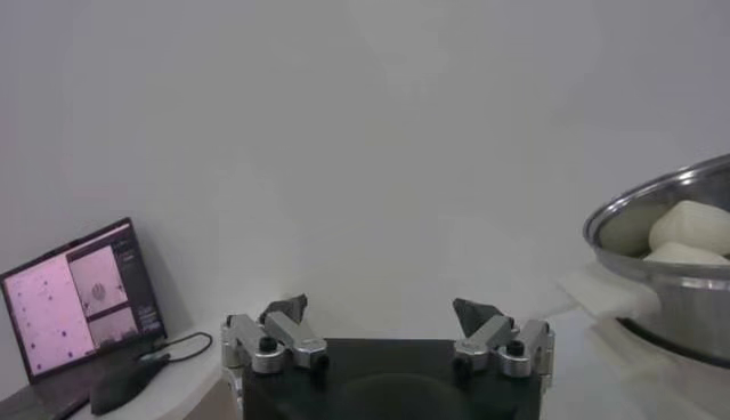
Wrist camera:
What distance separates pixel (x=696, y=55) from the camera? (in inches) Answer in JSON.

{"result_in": 21.8}

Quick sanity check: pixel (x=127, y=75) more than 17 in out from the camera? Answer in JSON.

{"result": true}

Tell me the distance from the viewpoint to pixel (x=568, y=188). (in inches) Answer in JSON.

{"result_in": 24.4}

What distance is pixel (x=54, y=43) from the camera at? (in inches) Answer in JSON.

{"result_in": 28.4}

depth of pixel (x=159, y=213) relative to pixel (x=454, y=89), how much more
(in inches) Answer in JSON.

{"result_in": 4.7}

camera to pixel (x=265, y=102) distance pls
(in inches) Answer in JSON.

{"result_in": 26.7}

